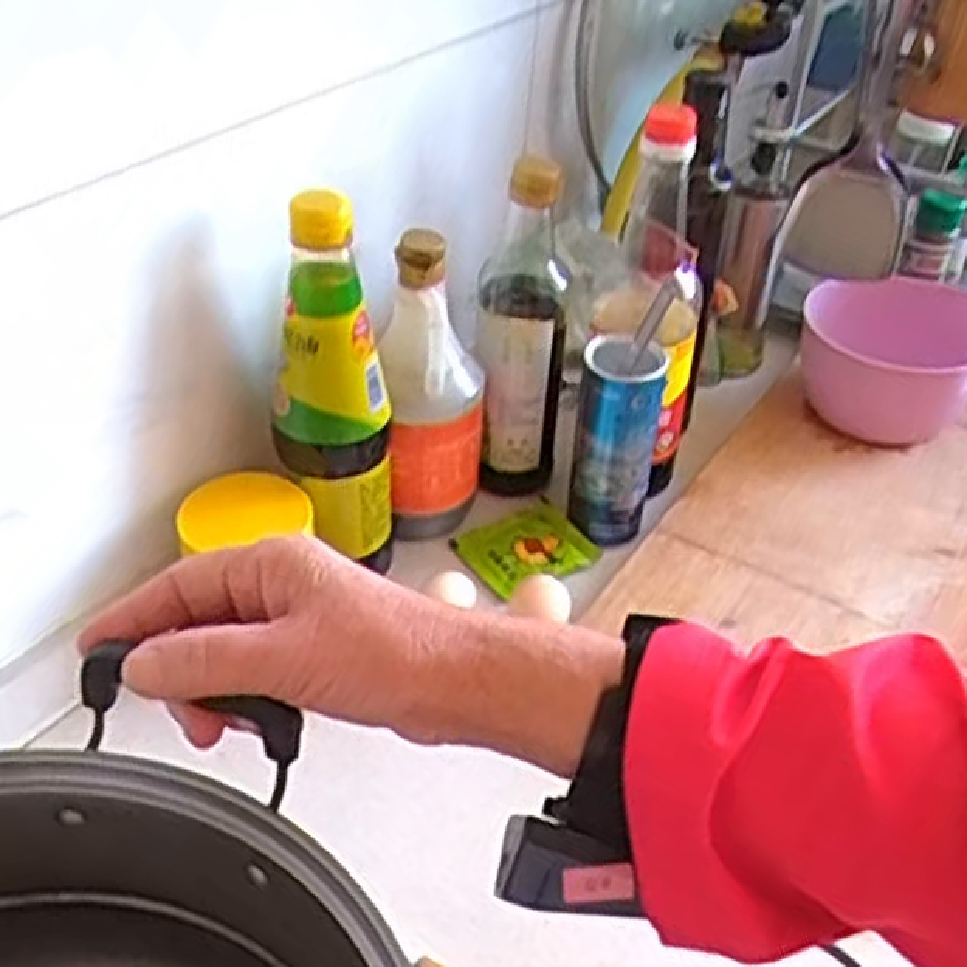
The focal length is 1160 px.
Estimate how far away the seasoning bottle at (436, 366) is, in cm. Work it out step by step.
Opposite edges: (416, 228), (444, 535)
Physical span ~ 20.3 cm
Apparent span = sqrt((444 - 416)**2 + (535 - 228)**2) = 308 px
Depth = focal length * physical span / apparent span = 1160 * 20.3 / 308 = 76.5 cm
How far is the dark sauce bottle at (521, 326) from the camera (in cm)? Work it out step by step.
Opposite edges: (528, 154), (513, 497)
Physical span ~ 23.2 cm
Apparent span = sqrt((528 - 513)**2 + (497 - 154)**2) = 343 px
Depth = focal length * physical span / apparent span = 1160 * 23.2 / 343 = 78.5 cm
